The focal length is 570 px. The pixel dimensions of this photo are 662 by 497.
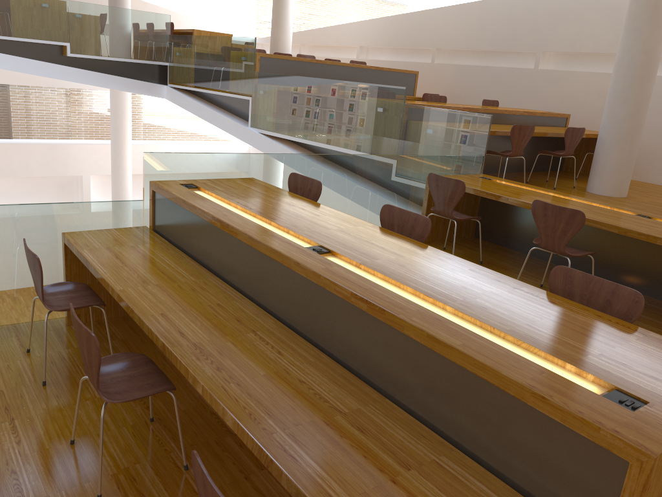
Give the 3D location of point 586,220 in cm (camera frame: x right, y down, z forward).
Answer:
(172, -19, 386)

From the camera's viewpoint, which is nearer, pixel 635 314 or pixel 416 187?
pixel 635 314

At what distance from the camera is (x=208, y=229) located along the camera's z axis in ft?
10.1

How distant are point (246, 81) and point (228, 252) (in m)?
5.79

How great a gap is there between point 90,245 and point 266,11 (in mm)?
13312

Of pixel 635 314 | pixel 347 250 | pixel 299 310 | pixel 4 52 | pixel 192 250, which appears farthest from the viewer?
pixel 4 52

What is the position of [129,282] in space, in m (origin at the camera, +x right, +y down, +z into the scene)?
(-0.99, 0.17, 2.83)

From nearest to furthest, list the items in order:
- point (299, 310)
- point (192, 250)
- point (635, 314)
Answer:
point (635, 314), point (299, 310), point (192, 250)

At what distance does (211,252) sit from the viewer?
308cm

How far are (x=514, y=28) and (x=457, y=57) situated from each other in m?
1.39

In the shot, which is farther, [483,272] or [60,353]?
[60,353]

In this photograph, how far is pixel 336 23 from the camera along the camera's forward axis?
12831 mm

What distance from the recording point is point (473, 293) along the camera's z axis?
2.22 m

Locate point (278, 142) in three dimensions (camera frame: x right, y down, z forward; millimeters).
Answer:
(-716, -1446, 7796)

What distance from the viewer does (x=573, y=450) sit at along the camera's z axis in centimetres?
147

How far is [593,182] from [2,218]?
5.77 meters

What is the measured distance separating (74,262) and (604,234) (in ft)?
12.7

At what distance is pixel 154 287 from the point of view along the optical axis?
110 inches

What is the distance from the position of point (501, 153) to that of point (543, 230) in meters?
2.46

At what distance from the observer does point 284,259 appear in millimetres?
2473

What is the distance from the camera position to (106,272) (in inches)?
115

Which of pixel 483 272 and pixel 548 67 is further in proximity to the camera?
pixel 548 67

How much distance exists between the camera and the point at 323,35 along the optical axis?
1305 centimetres
